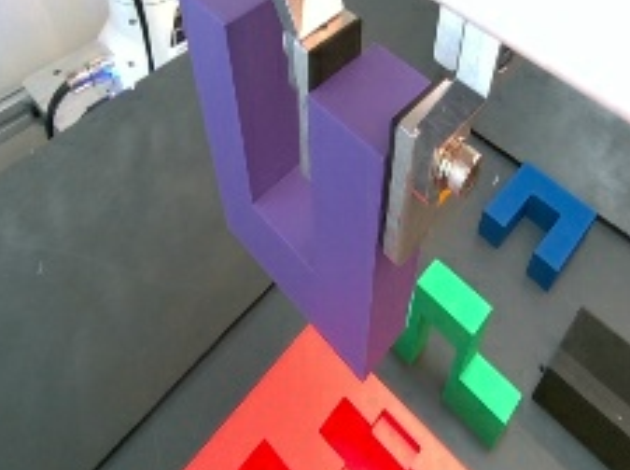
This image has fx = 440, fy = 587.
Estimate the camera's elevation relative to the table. 40.4 centimetres
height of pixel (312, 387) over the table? 5.4 centimetres
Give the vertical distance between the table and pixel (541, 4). 37.2 centimetres
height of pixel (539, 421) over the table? 0.0 centimetres
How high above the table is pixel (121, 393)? 2.9 centimetres
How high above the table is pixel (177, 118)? 13.5 centimetres
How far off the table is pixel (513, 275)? 0.0 centimetres
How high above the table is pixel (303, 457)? 5.4 centimetres
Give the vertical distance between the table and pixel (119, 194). 12.0 centimetres
